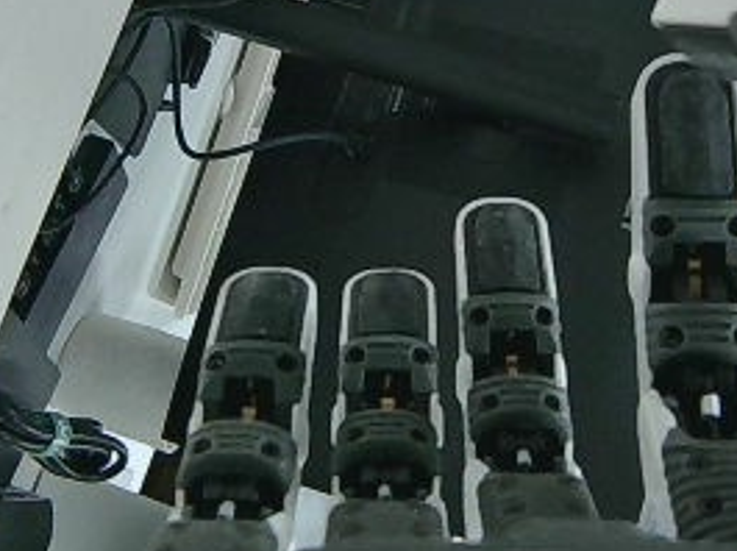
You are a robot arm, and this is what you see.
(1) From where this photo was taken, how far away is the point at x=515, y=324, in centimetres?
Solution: I'd estimate 23.4 centimetres.
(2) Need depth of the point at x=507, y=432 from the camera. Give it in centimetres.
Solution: Close to 21.8 centimetres.
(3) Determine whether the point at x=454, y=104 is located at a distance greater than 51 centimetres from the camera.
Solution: Yep.
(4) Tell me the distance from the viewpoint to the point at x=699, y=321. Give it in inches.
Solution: I'd estimate 8.2 inches.
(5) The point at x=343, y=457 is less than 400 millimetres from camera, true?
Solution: Yep.
